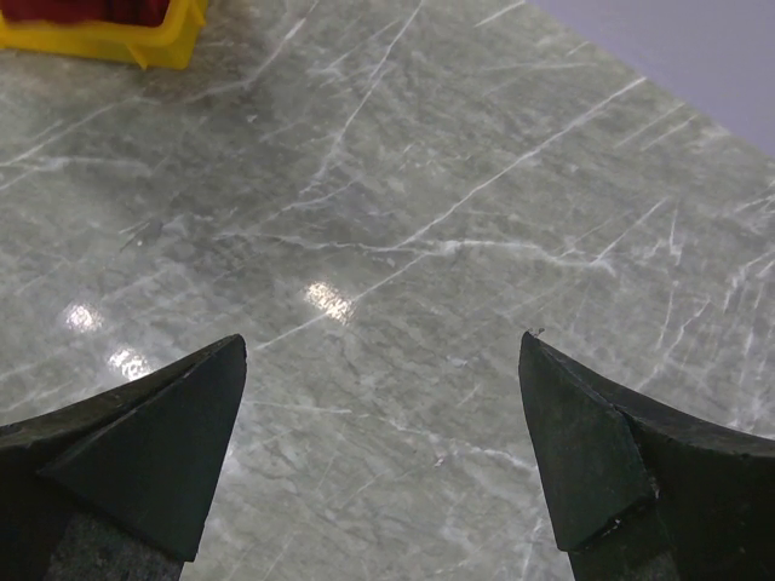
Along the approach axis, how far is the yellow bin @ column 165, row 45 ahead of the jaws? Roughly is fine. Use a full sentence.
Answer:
Projected onto the approach axis, the distance from the fingertips to the yellow bin @ column 165, row 45 comes to 36 centimetres.
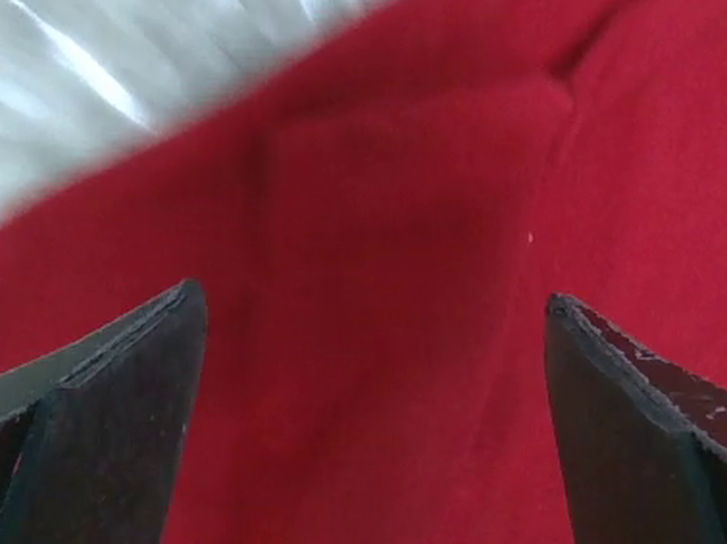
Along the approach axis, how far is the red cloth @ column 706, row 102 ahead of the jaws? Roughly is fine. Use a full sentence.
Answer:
Projected onto the approach axis, the distance from the fingertips to the red cloth @ column 706, row 102 comes to 11 centimetres.
